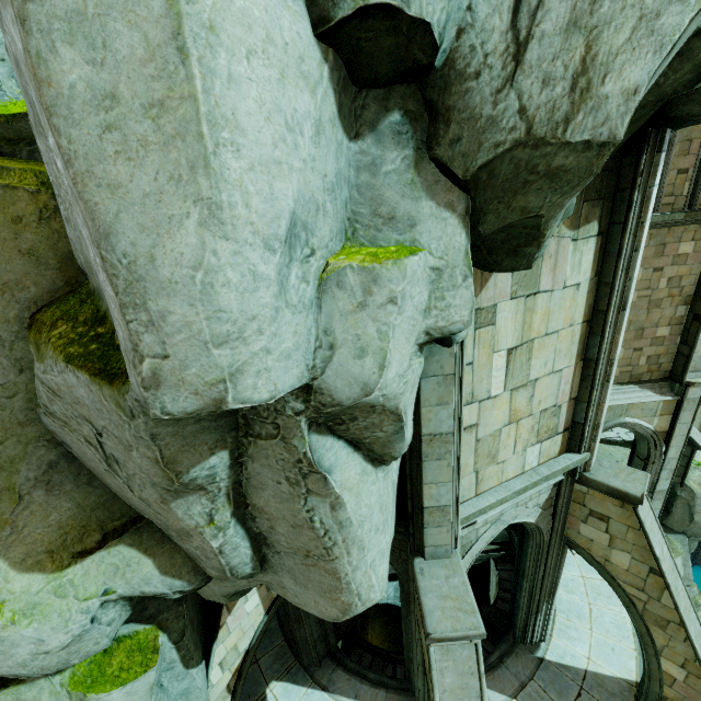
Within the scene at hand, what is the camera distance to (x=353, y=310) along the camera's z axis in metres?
2.77

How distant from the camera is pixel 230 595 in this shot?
553cm

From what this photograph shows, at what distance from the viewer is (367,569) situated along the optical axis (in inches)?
163

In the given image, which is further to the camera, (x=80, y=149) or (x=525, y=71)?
(x=525, y=71)

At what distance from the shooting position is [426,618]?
211 inches

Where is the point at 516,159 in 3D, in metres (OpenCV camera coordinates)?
(1.34, -1.54, 2.83)

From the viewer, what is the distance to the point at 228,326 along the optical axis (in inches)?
85.9

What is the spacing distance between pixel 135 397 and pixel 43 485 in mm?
2841

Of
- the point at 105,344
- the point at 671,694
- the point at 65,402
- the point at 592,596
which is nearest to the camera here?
the point at 105,344

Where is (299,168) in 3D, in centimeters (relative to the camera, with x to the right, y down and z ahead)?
(-33, -117, 224)

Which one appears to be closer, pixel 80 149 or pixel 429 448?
pixel 80 149

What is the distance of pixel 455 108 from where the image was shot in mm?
2629

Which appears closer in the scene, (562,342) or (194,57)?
(194,57)

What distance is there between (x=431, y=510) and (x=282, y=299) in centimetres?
479

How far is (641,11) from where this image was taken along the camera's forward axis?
7.97ft

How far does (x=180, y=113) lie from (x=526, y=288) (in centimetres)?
511

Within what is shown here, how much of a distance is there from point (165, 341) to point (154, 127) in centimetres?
118

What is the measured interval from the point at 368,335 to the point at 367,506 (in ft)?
7.18

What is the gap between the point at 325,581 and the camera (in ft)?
13.8

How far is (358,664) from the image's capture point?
33.8ft

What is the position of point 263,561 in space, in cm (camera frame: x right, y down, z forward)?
(-115, 278, 462)

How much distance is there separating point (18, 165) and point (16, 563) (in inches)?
194

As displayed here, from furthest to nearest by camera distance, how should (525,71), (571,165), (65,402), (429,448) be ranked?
(429,448) > (65,402) > (571,165) > (525,71)
